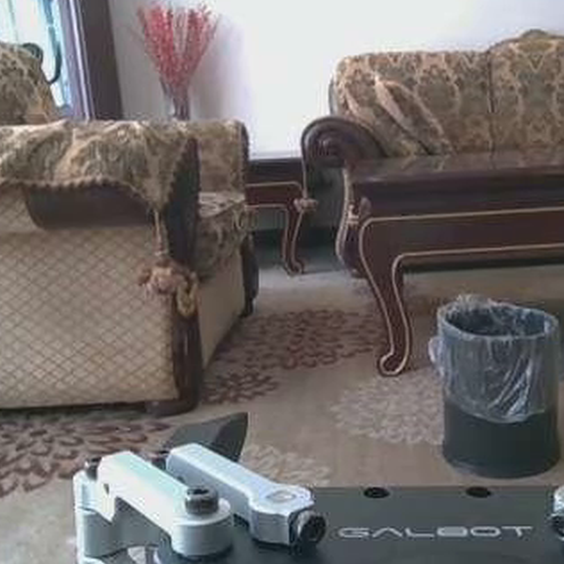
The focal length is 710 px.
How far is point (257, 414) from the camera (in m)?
1.597
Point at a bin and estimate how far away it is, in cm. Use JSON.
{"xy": [498, 386], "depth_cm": 121.6}
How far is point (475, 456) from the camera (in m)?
1.263
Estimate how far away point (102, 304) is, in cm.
150.8
